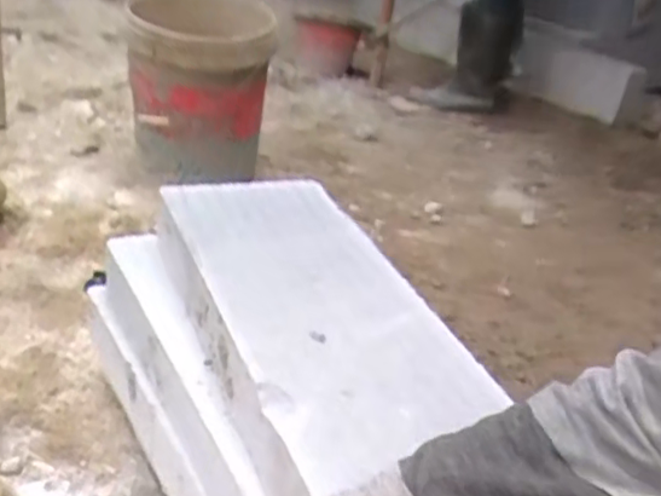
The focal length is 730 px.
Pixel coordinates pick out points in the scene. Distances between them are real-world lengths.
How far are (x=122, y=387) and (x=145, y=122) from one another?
83.3 centimetres

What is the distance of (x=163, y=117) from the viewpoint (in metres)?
1.516

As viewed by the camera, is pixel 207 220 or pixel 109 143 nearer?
pixel 207 220

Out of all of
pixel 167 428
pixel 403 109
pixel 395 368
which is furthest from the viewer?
pixel 403 109

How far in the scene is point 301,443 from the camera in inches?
20.59

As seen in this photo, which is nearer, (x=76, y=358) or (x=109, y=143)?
(x=76, y=358)

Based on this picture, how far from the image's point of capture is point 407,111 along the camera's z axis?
7.882 ft

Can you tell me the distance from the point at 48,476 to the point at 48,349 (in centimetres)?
26.9

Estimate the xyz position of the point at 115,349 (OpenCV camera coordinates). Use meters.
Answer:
(-0.251, 0.118, 0.855)

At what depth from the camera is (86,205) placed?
59.72 inches

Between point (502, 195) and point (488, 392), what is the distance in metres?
1.316

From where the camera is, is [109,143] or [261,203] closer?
[261,203]

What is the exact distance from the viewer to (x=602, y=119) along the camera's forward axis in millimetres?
2370

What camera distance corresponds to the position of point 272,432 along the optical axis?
1.791 feet

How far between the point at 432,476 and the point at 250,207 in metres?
0.591

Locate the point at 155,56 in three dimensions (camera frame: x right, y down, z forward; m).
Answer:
(-0.342, -0.374, 1.445)

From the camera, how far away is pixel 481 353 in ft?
3.959

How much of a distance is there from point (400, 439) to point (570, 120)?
7.426ft

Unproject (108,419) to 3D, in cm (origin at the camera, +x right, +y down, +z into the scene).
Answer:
(-27.8, 21.4, 91.4)

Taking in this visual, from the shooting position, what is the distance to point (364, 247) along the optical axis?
2.540 ft

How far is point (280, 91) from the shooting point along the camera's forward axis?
8.282ft

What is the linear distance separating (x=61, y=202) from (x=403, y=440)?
1.185 m

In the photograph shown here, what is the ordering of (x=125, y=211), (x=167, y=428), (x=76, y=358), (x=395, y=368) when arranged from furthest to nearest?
1. (x=125, y=211)
2. (x=76, y=358)
3. (x=167, y=428)
4. (x=395, y=368)
